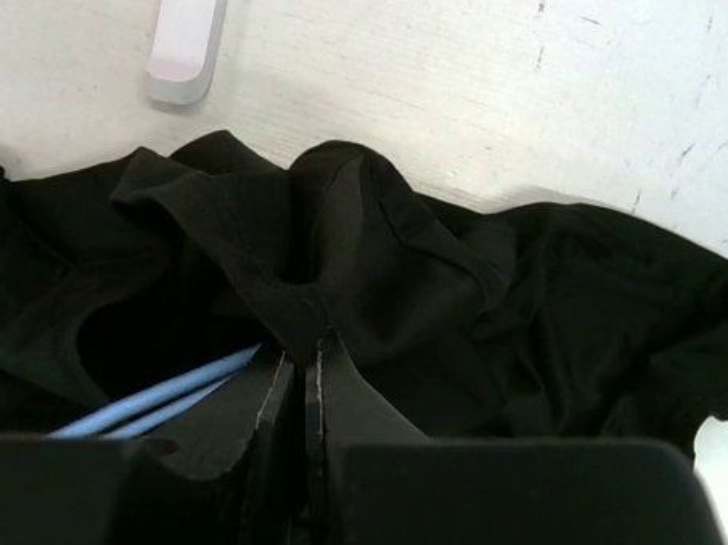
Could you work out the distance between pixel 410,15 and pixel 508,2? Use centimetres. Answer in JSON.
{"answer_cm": 5.9}
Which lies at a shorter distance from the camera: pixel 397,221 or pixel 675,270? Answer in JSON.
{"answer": "pixel 397,221"}
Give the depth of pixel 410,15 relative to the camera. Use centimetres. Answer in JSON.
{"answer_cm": 35.9}
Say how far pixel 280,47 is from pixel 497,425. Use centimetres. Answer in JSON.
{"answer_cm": 24.4}
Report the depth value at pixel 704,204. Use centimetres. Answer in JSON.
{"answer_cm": 39.0}
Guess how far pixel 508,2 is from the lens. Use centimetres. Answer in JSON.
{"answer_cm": 36.6}
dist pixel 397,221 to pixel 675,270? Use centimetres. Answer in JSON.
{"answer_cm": 22.4}
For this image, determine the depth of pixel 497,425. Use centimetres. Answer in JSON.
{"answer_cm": 35.5}
